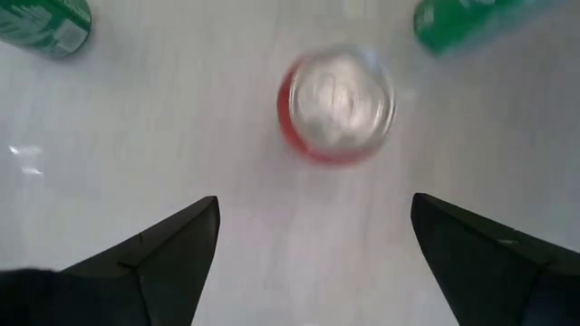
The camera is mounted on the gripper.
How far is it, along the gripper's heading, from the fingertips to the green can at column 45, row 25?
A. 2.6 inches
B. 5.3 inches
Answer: B
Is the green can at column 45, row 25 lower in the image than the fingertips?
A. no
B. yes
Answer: A
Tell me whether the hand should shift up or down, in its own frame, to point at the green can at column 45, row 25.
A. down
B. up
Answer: B
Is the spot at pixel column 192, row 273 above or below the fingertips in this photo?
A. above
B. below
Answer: B
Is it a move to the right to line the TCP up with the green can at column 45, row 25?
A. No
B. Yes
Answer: A
